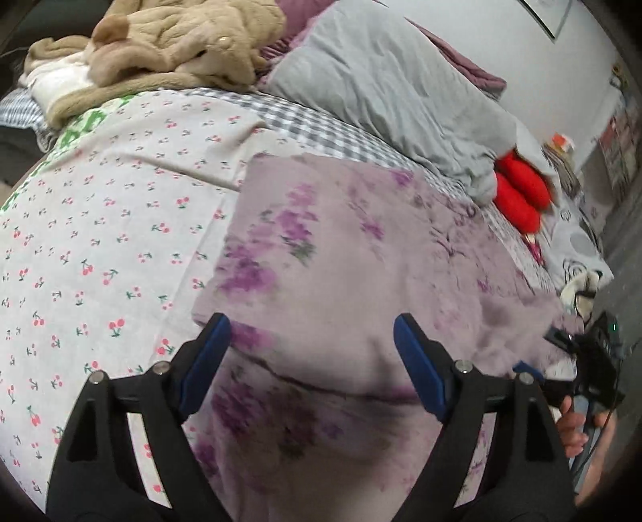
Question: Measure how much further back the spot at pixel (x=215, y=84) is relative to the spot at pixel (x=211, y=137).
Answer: Close to 7.4cm.

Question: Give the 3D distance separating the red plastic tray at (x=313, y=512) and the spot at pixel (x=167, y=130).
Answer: I can't tell, because I don't see any red plastic tray.

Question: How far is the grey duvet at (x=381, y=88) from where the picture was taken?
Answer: Estimated at 46.4cm.

